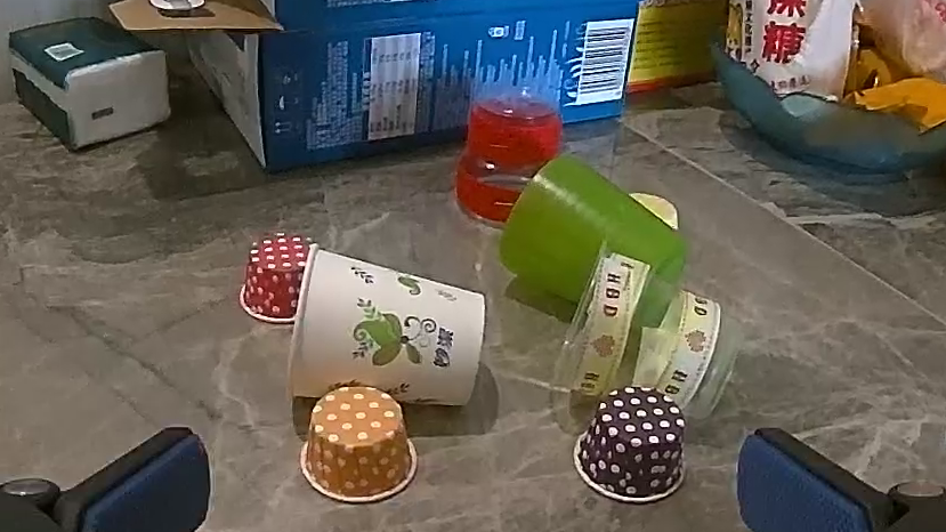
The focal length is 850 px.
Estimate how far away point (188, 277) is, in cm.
45.0
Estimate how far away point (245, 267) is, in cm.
46.3
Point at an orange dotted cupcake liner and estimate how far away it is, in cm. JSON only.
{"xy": [357, 444], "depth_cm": 31.8}
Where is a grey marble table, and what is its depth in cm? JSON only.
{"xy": [871, 347], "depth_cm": 43.5}
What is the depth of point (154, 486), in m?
0.115
